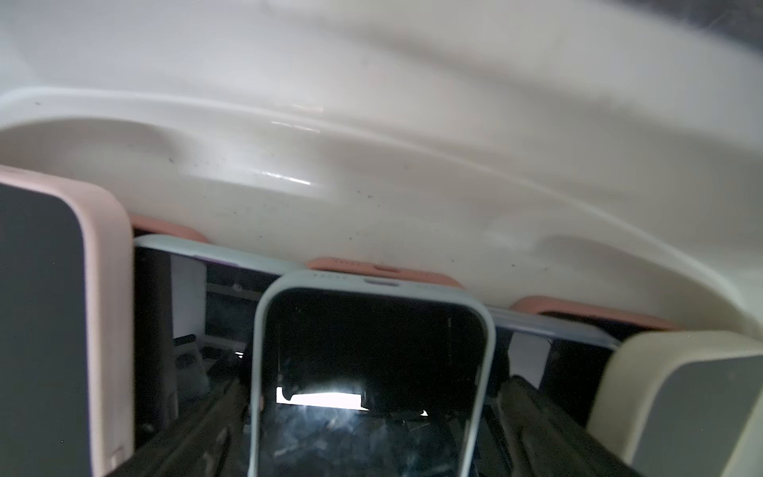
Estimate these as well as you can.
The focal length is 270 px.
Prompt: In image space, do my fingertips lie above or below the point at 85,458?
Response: The fingertips appear above the point at 85,458 in the frame.

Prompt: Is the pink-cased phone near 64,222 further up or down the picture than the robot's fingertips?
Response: In the picture, the pink-cased phone near 64,222 appears further up.

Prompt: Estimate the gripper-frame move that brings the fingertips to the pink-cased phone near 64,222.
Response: The gripper should go 9 cm left, 6 cm up and 1 cm forward.

